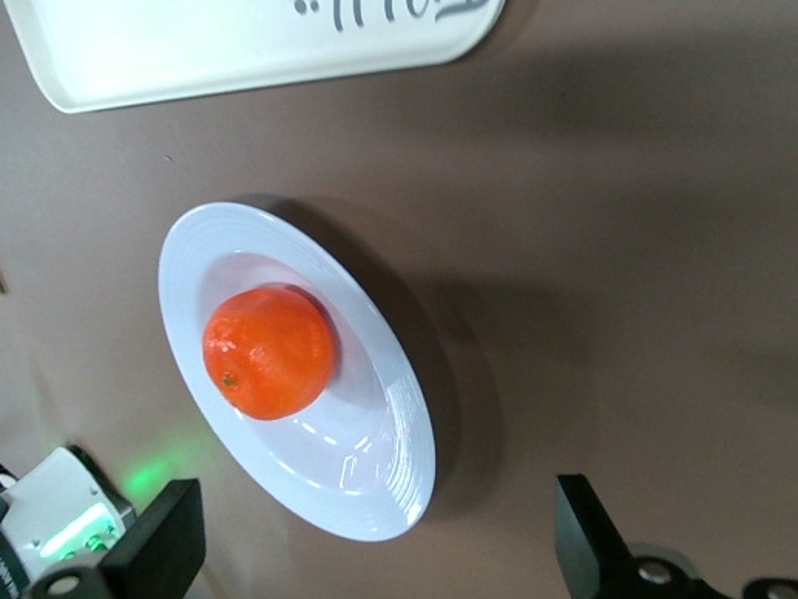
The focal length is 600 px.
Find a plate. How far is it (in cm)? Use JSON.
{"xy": [372, 467], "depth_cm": 34.7}
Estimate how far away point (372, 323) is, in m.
0.279
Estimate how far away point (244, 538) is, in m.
0.563
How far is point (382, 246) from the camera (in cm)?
30.1
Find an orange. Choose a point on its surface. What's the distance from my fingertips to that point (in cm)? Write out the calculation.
Where the fingertips would meet: at (381, 485), depth ~ 16.4 cm
Orange: at (270, 352), depth ~ 31.0 cm
Ahead = object depth - fingertip depth = 31.0 - 16.4 = 14.6 cm
Right of the fingertips ~ -6.7 cm
Down from the fingertips ~ -1.6 cm
Straight-line distance = sqrt(ahead**2 + right**2 + down**2) = sqrt(14.6**2 + (-6.7)**2 + (-1.6)**2) = 16.1 cm
